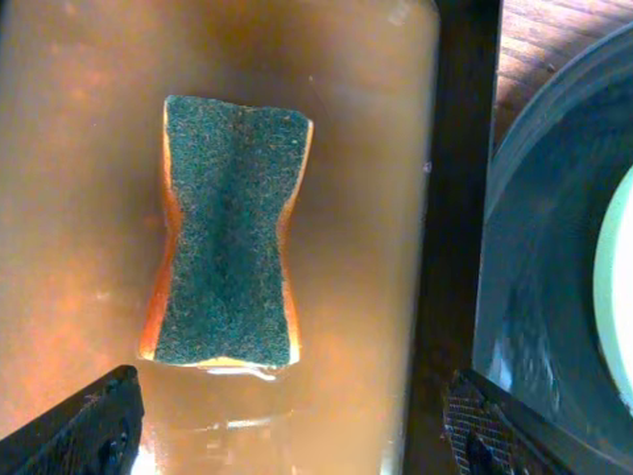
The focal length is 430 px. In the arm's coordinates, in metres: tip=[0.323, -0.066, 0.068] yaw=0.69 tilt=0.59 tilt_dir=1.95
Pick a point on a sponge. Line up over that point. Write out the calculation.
Sponge: at (222, 314)
Where the gripper would land: (263, 355)
Offset right in the image ≈ -0.014 m
Offset up in the image ≈ 0.013 m
Image right, in the arm's axes = (cos(yaw), sin(yaw)) = (cos(0.69), sin(0.69)) = (0.771, 0.637)
Image up, in the arm's axes = (-sin(yaw), cos(yaw)) = (-0.637, 0.771)
Move = offset right * image right + offset up * image up = -0.014 * (0.771, 0.637) + 0.013 * (-0.637, 0.771) = (-0.019, 0.001) m
Goal = tip + move = (0.323, -0.066) + (-0.019, 0.001) = (0.304, -0.065) m
Distance to move = sqrt((-0.019)^2 + 0.001^2) = 0.019 m
Lined up already (within 0.02 m)? 0.019 < 0.02, so yes
